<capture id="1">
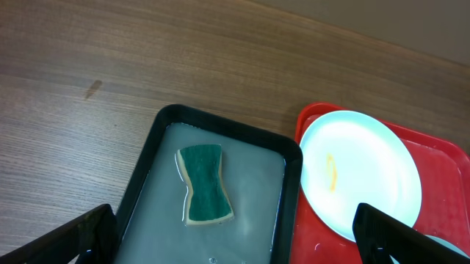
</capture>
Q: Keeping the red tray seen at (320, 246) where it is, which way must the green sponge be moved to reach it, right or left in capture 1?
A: right
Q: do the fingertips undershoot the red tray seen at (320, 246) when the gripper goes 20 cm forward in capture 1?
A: no
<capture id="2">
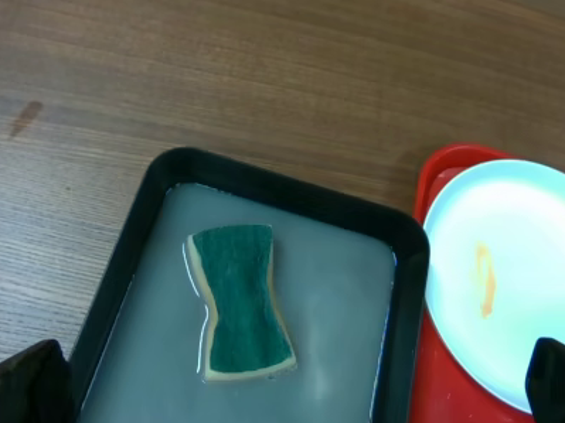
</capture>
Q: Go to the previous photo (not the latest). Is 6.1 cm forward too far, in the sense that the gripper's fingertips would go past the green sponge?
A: no
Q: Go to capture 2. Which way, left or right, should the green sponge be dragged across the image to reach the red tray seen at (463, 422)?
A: right
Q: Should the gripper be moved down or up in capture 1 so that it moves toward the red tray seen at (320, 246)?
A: down
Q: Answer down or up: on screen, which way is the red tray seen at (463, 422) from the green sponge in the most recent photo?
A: down
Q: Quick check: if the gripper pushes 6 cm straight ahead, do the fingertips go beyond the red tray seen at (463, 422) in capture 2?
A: no
